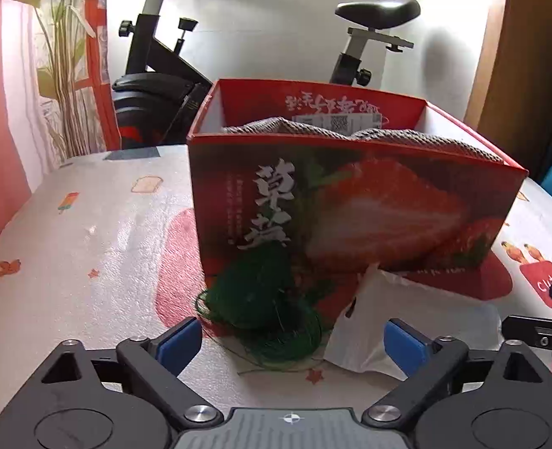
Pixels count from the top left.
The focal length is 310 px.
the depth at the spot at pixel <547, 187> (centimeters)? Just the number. 52
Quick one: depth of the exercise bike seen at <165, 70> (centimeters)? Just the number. 77
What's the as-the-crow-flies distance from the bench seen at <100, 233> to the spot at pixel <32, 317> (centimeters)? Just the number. 13
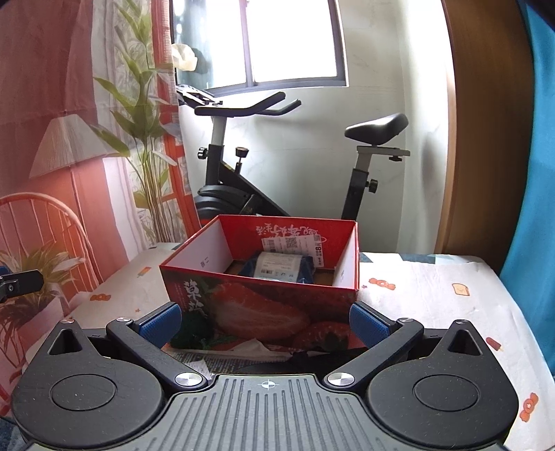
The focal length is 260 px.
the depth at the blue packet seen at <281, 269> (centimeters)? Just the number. 52
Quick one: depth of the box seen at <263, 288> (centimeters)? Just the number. 35
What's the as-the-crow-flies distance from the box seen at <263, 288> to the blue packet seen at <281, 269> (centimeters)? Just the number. 18
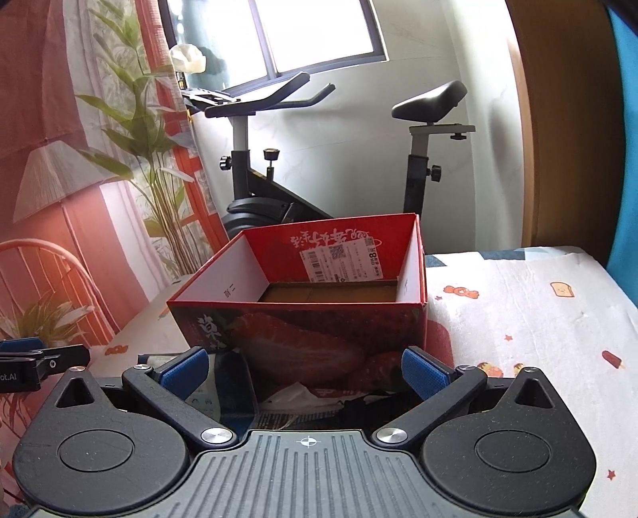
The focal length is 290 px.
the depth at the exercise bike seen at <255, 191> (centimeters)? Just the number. 101
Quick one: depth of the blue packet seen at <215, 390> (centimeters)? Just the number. 30
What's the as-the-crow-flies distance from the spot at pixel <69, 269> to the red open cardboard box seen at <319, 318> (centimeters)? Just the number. 51
